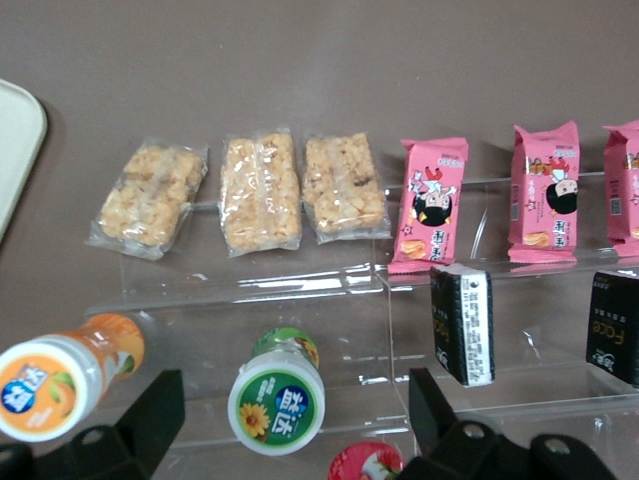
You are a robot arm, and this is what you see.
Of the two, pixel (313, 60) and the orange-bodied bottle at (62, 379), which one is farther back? Pixel (313, 60) is further away.
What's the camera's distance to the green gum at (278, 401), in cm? Close to 21.5 cm.
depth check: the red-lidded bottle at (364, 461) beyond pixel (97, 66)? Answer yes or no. No.
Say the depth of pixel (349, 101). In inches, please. 15.2 in.
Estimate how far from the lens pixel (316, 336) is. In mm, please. The camera is 385 mm from pixel (316, 336).
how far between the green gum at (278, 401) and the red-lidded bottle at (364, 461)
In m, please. That's roughly 0.062 m.
